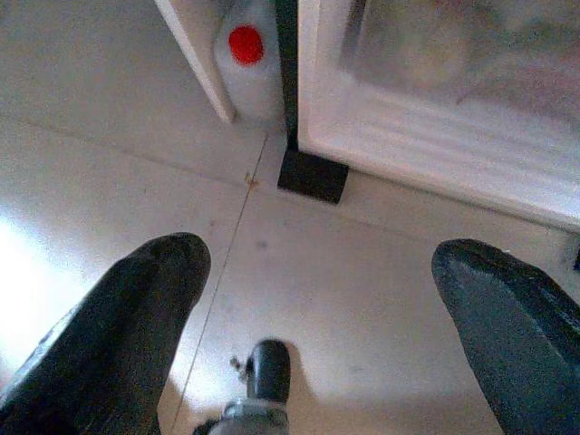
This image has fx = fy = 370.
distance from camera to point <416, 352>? Approximately 0.59 meters
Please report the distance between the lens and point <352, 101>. Approximately 0.51 meters
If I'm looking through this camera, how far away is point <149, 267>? Approximately 0.07 meters
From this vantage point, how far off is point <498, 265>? Approximately 0.08 meters
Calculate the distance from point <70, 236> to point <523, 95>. Approximately 0.73 meters
